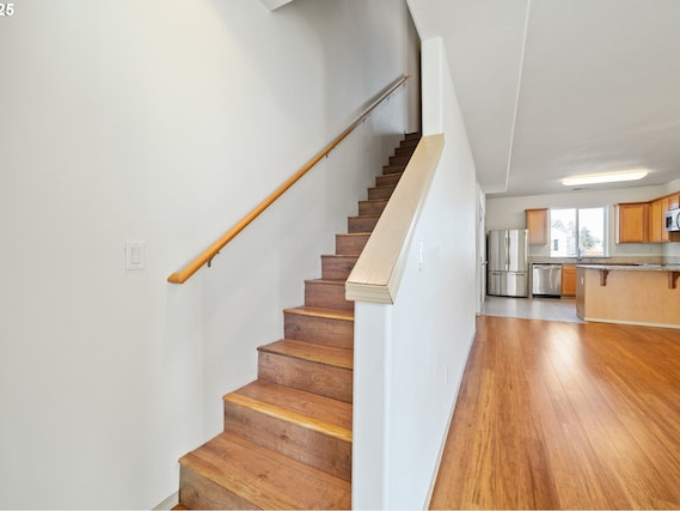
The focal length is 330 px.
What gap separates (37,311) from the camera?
3.55 ft

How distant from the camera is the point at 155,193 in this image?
1.40 meters

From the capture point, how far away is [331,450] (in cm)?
140

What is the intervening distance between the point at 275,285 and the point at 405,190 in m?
1.14

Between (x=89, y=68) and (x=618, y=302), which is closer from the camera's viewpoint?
(x=89, y=68)

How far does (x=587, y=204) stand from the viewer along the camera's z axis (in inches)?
299

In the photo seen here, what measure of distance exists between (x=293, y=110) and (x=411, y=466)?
6.99 feet

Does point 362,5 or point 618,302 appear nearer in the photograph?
point 362,5

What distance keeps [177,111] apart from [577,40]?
2.52 m

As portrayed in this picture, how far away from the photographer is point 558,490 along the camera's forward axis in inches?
62.8

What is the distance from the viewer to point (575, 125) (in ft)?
12.0

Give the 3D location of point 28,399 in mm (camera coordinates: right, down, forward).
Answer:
(-999, 459, 1063)

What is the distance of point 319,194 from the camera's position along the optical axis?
257 centimetres

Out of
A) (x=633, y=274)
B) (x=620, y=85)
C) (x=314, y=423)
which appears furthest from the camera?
(x=633, y=274)

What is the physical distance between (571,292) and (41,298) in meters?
9.17

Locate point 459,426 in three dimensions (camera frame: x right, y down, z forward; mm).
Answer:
(788, 1127, 2174)

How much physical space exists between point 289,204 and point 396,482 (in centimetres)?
169

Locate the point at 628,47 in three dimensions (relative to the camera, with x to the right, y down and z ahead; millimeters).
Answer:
(1954, -1411, 2230)

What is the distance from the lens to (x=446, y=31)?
1.67m

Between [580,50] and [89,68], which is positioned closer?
[89,68]

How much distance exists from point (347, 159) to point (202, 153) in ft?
5.17

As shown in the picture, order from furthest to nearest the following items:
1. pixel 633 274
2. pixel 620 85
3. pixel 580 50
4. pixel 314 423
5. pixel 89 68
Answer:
pixel 633 274 > pixel 620 85 > pixel 580 50 > pixel 314 423 > pixel 89 68

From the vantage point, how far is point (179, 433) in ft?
4.91
